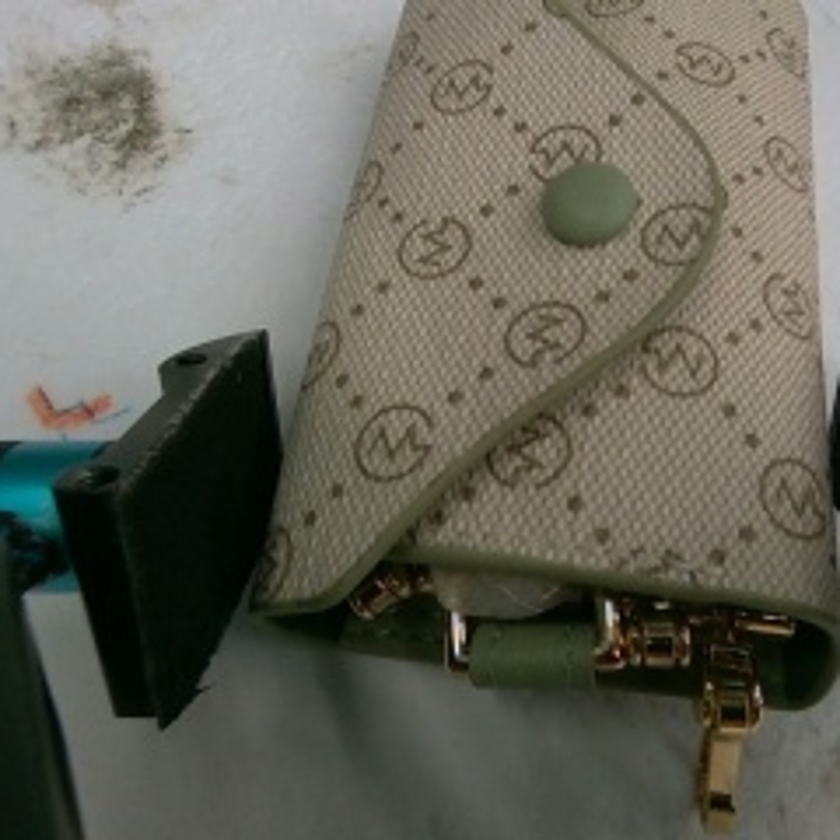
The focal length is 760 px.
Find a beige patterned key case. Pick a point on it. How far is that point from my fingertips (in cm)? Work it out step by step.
Where the fingertips would meet: at (552, 477), depth ≈ 11.2 cm
Beige patterned key case: at (558, 428), depth ≈ 7.2 cm
Forward = object depth - fingertip depth = 7.2 - 11.2 = -4.0 cm
Right of the fingertips ≈ -0.3 cm
Down from the fingertips ≈ -0.8 cm
Total distance = sqrt(forward^2 + right^2 + down^2) = sqrt((-4.0)^2 + (-0.3)^2 + (-0.8)^2) = 4.1 cm
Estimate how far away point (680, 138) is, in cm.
8.4
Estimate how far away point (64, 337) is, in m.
0.11
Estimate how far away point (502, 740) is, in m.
0.09
